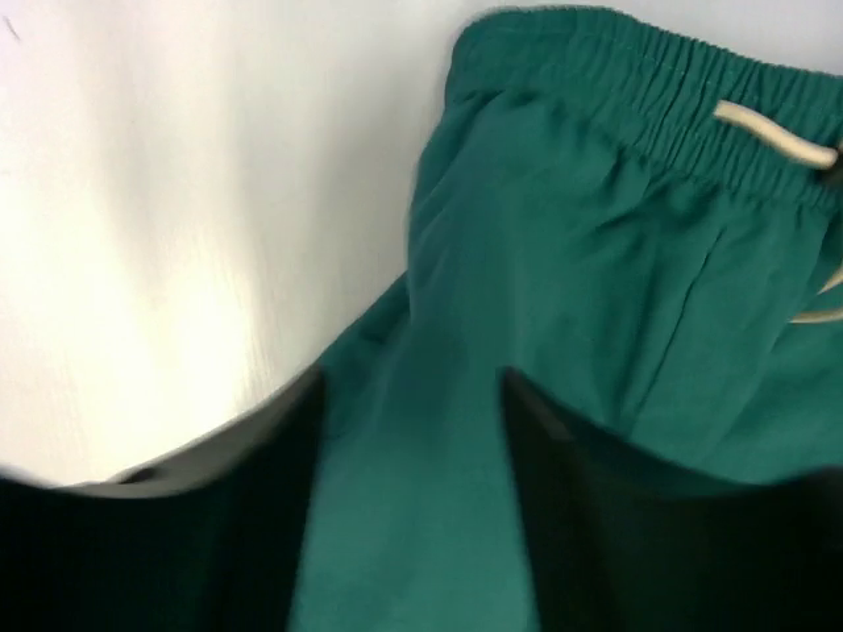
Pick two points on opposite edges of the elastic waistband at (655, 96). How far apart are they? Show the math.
Actual span ≈ 4.7 cm
Edge pixels: (640, 151), (674, 35)
Apparent span = √((674 - 640)² + (151 - 35)²) = 121 px
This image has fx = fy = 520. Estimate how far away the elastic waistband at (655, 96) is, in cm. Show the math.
Distance = focal length × actual span / apparent span = 520 × 4.7 / 121 = 20.2 cm
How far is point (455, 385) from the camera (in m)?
0.191
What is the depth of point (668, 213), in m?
0.216
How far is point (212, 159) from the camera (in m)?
0.262
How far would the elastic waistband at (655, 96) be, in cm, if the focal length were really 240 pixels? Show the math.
Distance = focal length × actual span / apparent span = 240 × 4.7 / 121 = 9.3 cm
